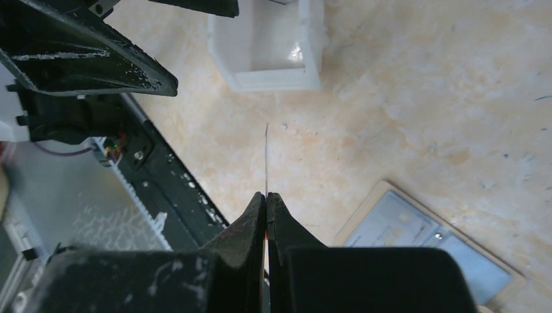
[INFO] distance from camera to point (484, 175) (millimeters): 272
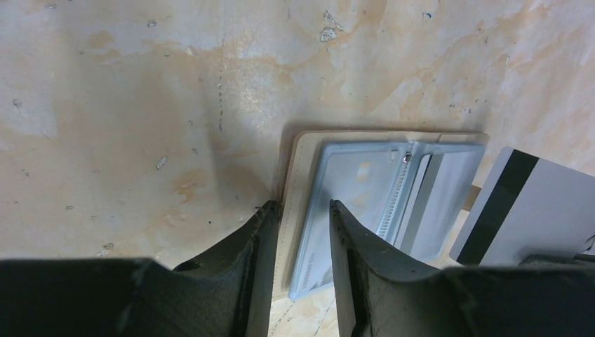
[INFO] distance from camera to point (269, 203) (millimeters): 138
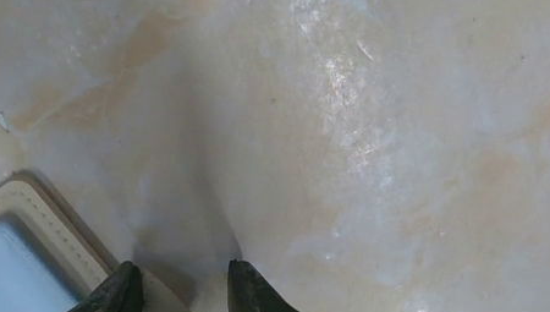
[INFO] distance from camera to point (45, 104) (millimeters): 129
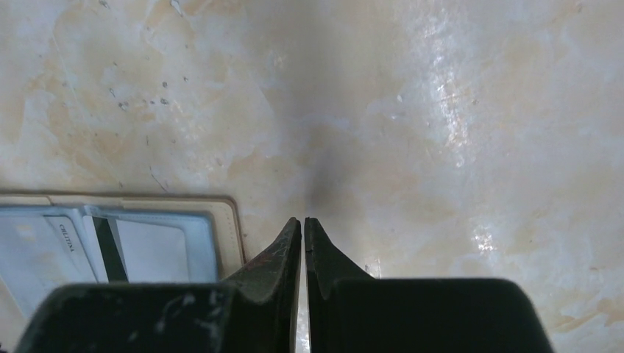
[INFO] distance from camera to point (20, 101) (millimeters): 148
